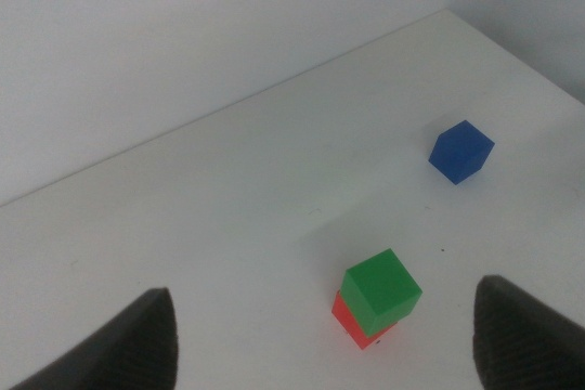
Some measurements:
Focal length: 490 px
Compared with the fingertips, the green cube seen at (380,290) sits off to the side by 5.5cm to the right.
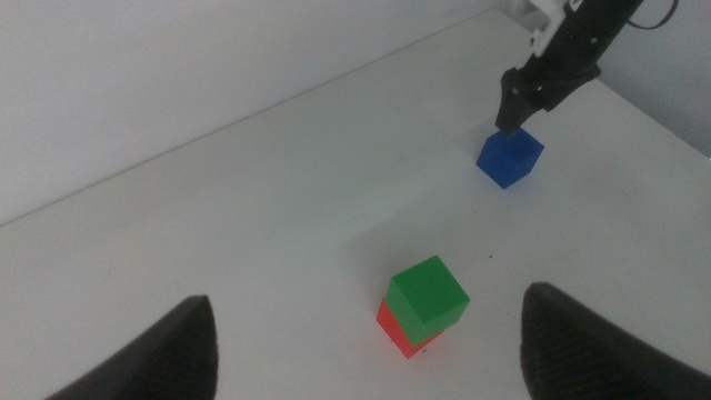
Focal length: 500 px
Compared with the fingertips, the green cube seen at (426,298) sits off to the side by 5.5cm to the right.
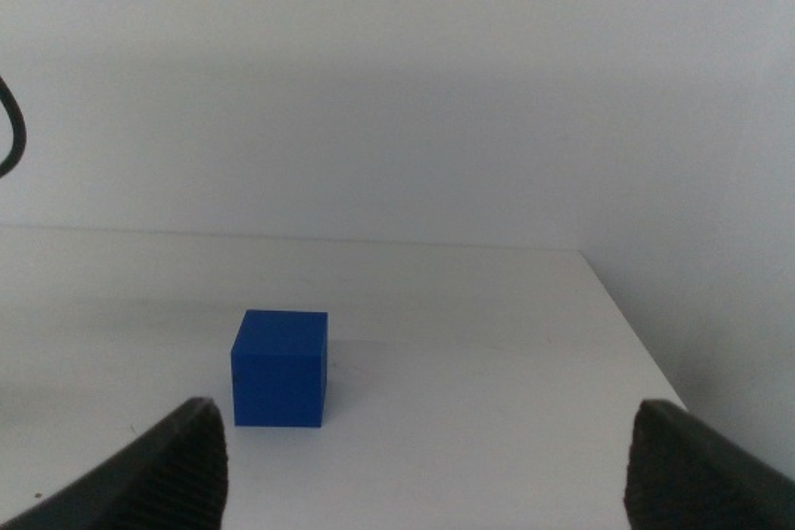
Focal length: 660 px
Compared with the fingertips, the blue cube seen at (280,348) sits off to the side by 7.1cm to the left.
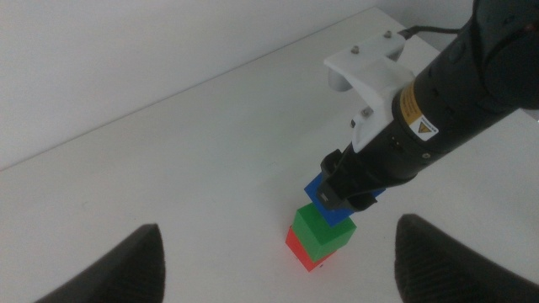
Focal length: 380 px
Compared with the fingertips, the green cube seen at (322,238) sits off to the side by 5.4cm to the right.
